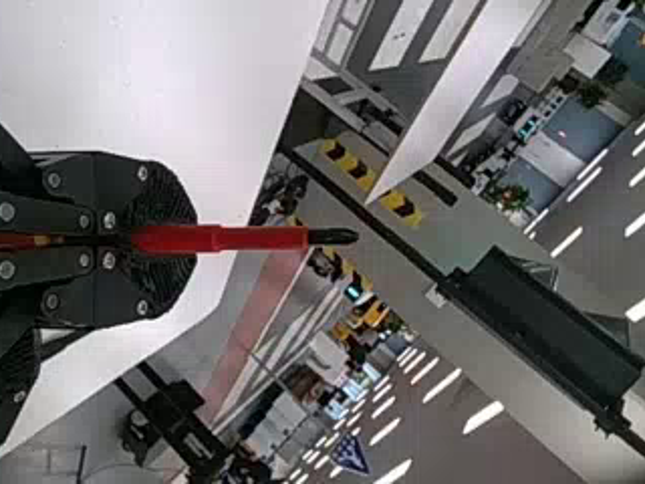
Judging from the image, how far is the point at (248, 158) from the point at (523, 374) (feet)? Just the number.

8.3

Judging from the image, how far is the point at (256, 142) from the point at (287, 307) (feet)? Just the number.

17.0

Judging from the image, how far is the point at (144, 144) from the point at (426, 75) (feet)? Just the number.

11.0

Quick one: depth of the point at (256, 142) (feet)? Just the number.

2.0

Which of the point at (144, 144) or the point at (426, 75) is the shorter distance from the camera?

point at (144, 144)

